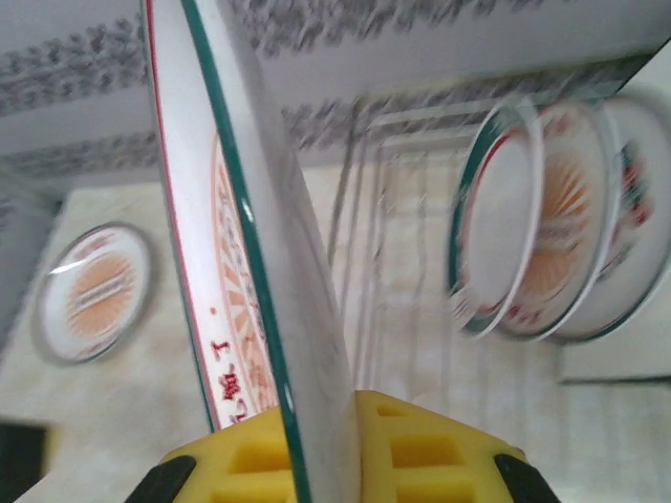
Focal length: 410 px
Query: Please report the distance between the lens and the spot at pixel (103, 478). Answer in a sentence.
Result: The estimated depth of the spot at pixel (103, 478) from the camera is 46.5cm.
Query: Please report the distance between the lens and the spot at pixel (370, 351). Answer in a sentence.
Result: The estimated depth of the spot at pixel (370, 351) from the camera is 41.2cm.
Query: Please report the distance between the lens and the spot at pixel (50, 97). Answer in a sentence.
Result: The estimated depth of the spot at pixel (50, 97) from the camera is 47.6cm.
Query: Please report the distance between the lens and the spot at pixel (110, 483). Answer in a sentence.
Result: The estimated depth of the spot at pixel (110, 483) from the camera is 45.9cm.
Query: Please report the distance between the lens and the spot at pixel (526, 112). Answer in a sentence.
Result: The estimated depth of the spot at pixel (526, 112) from the camera is 26.3cm.
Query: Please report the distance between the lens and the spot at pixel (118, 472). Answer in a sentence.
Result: The estimated depth of the spot at pixel (118, 472) from the camera is 46.0cm.
